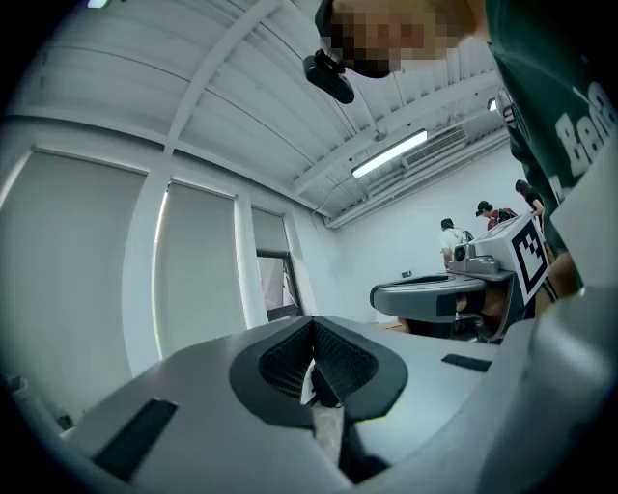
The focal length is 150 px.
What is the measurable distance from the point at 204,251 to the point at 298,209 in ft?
4.910

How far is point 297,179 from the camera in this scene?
6.277 ft

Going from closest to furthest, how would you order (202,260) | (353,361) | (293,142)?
(353,361), (202,260), (293,142)

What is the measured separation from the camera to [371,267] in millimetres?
2589

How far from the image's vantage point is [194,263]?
1016mm

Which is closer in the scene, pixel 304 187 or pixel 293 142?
pixel 293 142

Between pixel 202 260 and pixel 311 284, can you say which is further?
pixel 311 284

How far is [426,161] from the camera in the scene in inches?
66.75

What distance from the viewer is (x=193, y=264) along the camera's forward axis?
3.310ft

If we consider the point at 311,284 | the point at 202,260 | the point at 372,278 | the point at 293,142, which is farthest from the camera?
the point at 372,278

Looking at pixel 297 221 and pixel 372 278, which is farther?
pixel 372 278

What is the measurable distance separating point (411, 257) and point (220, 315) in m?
2.772

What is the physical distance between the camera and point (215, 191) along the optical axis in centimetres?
135.3

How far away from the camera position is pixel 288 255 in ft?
6.584

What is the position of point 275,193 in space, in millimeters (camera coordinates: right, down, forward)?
(-481, -749, 1933)

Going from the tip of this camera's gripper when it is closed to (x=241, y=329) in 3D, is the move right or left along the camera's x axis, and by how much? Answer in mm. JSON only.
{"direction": "left", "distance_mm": 608}

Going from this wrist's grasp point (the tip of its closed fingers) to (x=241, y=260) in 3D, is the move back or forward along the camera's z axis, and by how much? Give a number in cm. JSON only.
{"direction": "forward", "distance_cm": 119.8}

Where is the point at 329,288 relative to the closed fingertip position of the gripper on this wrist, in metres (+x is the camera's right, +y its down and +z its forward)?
(0.279, 0.553, 1.995)

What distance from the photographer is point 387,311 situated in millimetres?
120

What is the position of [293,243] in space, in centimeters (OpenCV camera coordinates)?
(-23.9, -4.9, 200.6)

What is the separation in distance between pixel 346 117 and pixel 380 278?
247.9cm

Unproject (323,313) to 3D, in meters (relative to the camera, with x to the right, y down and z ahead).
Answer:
(0.162, 0.846, 1.770)

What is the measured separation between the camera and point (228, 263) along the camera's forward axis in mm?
1257

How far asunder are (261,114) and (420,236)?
2.781 m

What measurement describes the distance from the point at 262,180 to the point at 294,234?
82.1 cm

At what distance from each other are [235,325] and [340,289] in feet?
5.474

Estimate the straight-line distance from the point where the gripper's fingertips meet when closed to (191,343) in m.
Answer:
1.272
